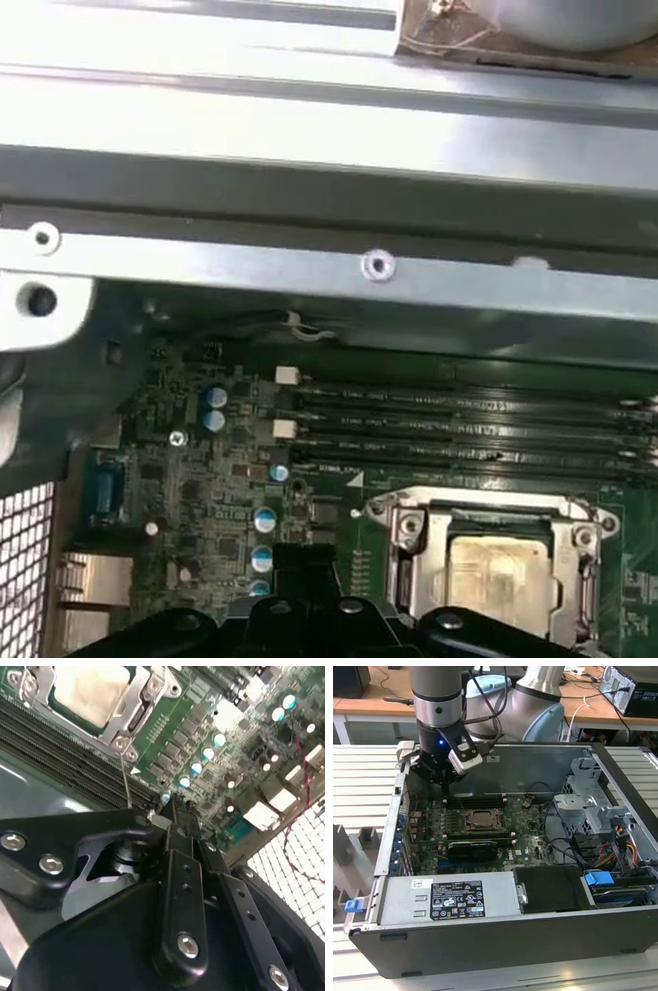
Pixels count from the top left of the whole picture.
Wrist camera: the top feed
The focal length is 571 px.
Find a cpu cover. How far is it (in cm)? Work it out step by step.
Location: (487, 505)
Endpoints: (386, 538), (597, 577)
Size in the image = √((597 - 386)² + (577 - 538)²) = 215 px
True size ≈ 8.4 cm
Distance = focal length · true size / size in the image = 571 · 8.4 / 215 = 22.3 cm
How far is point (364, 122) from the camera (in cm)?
26.7
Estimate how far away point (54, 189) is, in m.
0.083
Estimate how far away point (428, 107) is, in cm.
26.9
